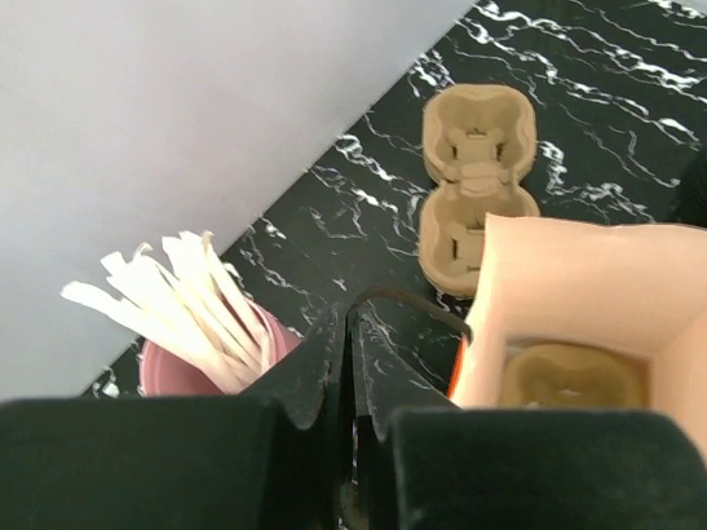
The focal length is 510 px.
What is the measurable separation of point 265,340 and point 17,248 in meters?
0.204

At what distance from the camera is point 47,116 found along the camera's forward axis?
0.338 meters

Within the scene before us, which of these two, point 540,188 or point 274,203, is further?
point 274,203

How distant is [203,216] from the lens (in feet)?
1.682

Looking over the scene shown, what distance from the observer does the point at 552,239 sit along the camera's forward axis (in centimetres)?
23.1

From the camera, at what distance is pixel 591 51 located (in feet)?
1.871

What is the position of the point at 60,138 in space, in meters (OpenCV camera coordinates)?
(-0.208, -0.089, 0.354)

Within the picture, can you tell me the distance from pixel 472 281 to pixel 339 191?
0.204 meters

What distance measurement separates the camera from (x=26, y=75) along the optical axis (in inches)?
12.30

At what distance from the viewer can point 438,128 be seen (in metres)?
0.492

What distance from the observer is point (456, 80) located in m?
0.594

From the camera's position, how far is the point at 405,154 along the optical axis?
570 millimetres

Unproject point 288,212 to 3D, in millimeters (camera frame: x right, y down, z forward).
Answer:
(-73, -60, 574)

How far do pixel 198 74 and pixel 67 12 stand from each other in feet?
0.359

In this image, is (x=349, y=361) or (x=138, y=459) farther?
(x=349, y=361)

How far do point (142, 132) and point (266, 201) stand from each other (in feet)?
0.621

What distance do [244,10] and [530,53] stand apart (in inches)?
13.97

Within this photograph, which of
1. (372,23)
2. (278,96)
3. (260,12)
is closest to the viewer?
(260,12)

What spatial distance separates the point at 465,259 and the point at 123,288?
11.83 inches

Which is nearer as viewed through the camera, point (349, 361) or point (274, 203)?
point (349, 361)

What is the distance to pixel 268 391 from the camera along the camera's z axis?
0.274 ft

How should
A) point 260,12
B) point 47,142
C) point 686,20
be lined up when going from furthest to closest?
point 686,20 → point 260,12 → point 47,142

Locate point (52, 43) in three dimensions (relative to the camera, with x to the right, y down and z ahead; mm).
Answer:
(-189, -139, 312)
